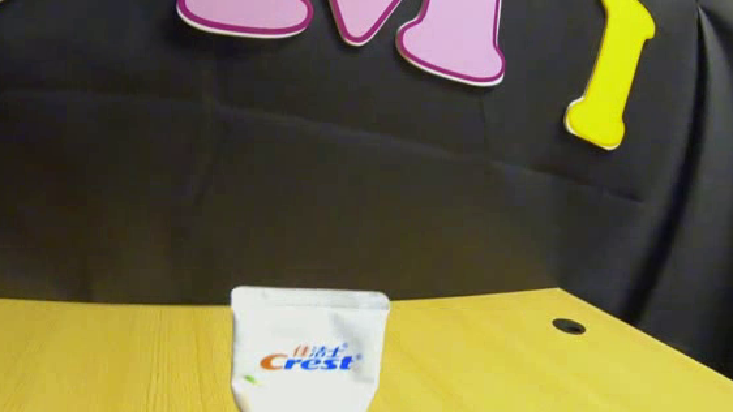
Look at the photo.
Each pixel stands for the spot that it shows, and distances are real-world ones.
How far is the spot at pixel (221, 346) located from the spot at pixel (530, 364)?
333mm
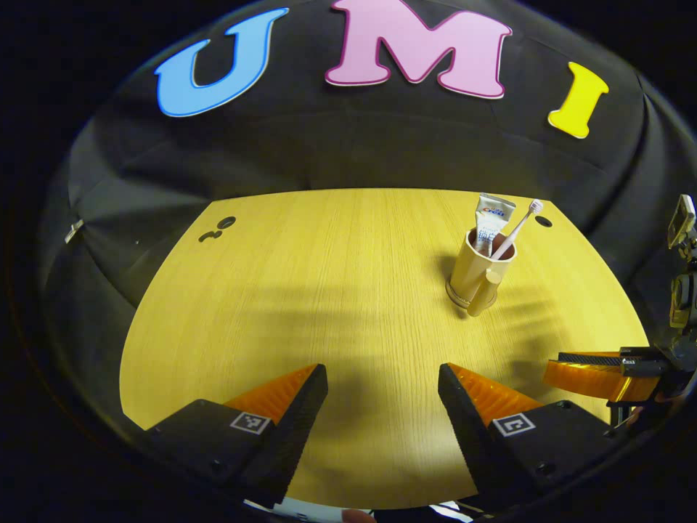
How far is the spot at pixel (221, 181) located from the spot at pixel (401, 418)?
662mm
